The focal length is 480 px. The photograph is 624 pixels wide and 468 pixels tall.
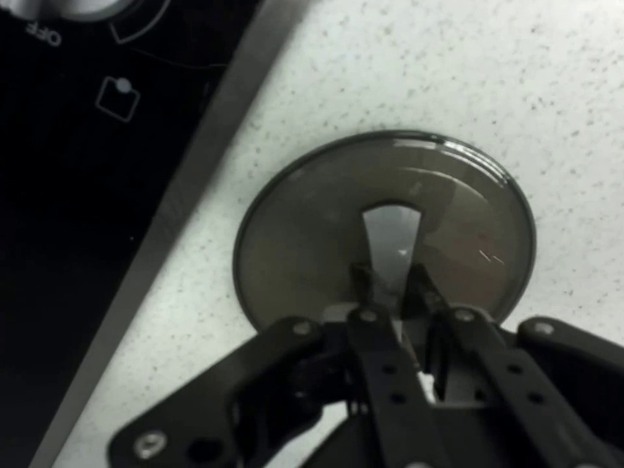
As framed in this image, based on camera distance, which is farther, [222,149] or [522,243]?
[522,243]

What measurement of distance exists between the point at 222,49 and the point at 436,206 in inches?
3.38

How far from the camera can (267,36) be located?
0.13 m

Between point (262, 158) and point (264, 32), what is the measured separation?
0.04m

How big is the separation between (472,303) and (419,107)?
0.265ft

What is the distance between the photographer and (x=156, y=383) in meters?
0.21

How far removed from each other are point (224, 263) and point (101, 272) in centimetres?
4.5

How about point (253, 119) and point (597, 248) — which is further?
point (597, 248)

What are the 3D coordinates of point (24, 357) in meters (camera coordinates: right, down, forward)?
(-0.120, 0.052, 0.195)

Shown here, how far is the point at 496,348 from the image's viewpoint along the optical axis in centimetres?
10.8

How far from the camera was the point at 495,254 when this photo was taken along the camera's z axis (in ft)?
0.57

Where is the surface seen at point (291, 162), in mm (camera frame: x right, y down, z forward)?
(-7, -24, 159)

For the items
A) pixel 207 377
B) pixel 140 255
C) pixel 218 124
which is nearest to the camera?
pixel 207 377

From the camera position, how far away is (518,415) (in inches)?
3.34

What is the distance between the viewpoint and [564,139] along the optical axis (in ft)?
0.52

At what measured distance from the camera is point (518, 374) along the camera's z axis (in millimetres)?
97

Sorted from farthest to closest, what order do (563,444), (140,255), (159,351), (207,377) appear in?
1. (159,351)
2. (140,255)
3. (207,377)
4. (563,444)

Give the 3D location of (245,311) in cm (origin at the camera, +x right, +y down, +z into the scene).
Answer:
(-2.6, 3.0, 18.6)

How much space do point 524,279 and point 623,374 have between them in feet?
0.26

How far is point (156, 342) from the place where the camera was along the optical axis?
200 millimetres

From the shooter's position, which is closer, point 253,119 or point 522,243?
point 253,119

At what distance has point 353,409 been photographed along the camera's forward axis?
0.11 m

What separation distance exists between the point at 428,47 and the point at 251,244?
0.284ft
